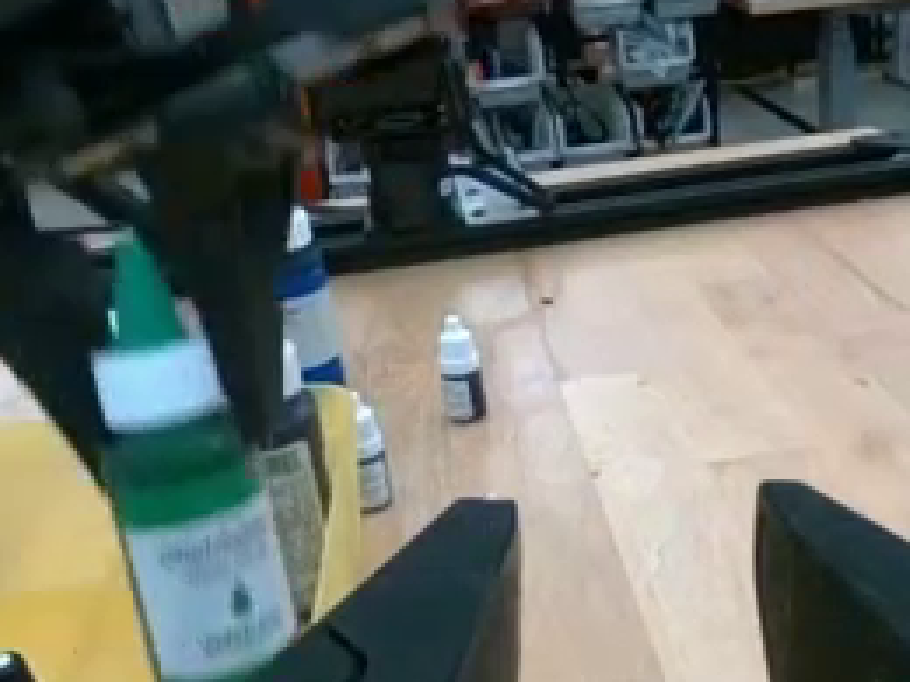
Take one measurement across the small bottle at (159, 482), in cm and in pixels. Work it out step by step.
Physical size ≈ 3.1 cm
Opposite edges: (108, 496), (251, 458)
Size in the image = √((251 − 108)² + (496 − 458)²) = 148 px
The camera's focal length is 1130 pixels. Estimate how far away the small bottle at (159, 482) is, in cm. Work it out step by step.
Depth = focal length × physical size ÷ size in the image = 1130 × 3.1 ÷ 148 = 23.7 cm
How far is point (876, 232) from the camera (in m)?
0.697
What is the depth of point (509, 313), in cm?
64.3
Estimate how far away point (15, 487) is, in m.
0.418
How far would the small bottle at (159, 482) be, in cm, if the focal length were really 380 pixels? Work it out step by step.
Depth = focal length × physical size ÷ size in the image = 380 × 3.1 ÷ 148 = 8.0 cm
